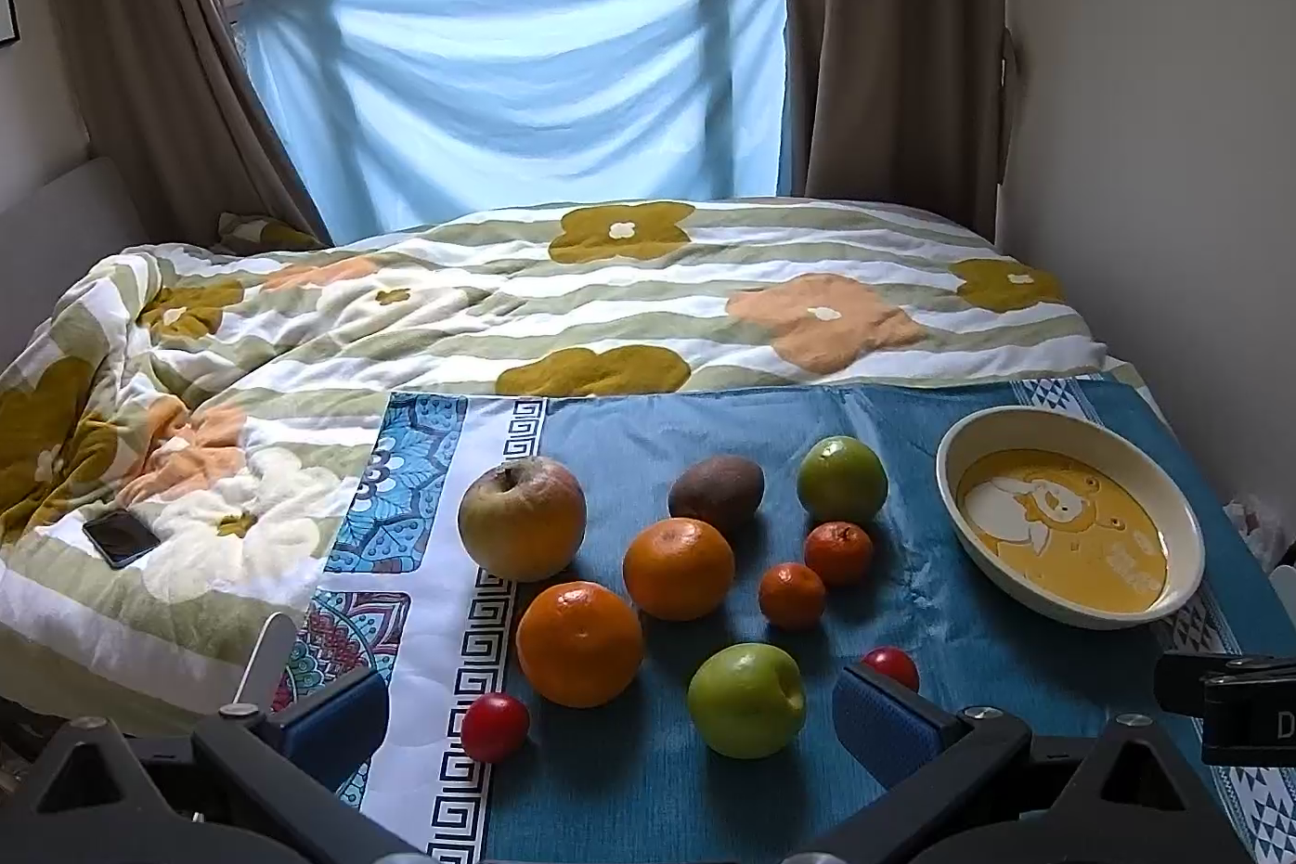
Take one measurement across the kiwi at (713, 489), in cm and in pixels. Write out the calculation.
Actual span ≈ 5.1 cm
Edges: (681, 474), (757, 510)
Apparent span = √((757 − 681)² + (510 − 474)²) = 84 px
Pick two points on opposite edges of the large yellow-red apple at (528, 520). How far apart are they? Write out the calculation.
Actual span ≈ 7.2 cm
Edges: (460, 537), (586, 506)
Apparent span = √((586 − 460)² + (537 − 506)²) = 130 px
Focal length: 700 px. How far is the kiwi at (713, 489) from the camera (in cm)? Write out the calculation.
Distance from the camera = focal length × actual span ÷ apparent span = 700 × 5.1 ÷ 84 = 42.5 cm
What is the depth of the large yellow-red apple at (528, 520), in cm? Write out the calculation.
Distance from the camera = focal length × actual span ÷ apparent span = 700 × 7.2 ÷ 130 = 38.8 cm
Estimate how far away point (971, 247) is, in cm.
119.0
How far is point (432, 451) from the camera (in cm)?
51.1
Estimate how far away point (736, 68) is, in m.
1.425
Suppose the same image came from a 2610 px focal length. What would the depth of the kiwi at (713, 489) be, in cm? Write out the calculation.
Distance from the camera = focal length × actual span ÷ apparent span = 2610 × 5.1 ÷ 84 = 158.5 cm
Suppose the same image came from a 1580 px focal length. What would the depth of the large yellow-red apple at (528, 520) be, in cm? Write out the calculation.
Distance from the camera = focal length × actual span ÷ apparent span = 1580 × 7.2 ÷ 130 = 87.5 cm
